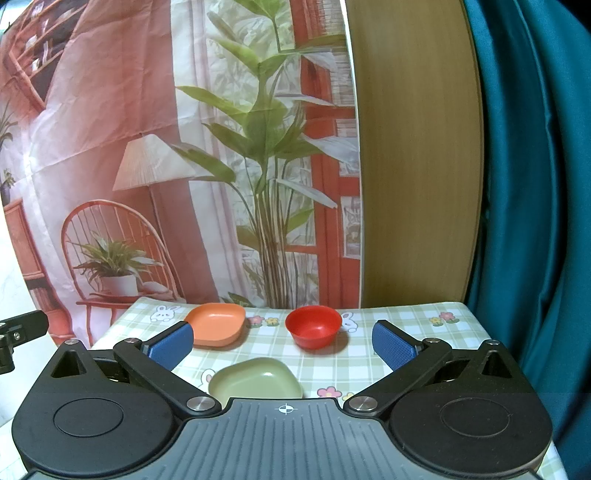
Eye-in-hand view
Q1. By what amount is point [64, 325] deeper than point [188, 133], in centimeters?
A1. Estimated 28.0 centimeters.

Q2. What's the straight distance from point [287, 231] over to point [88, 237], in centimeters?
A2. About 60.5 centimeters.

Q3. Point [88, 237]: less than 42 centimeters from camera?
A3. nope

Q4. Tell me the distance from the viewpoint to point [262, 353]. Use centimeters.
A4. Looks like 54.9 centimeters.

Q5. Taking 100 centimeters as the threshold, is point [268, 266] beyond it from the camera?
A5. nope

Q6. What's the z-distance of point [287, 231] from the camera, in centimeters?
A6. That's 65.6 centimeters.

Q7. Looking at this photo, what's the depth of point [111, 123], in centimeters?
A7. 54.2 centimeters or so.

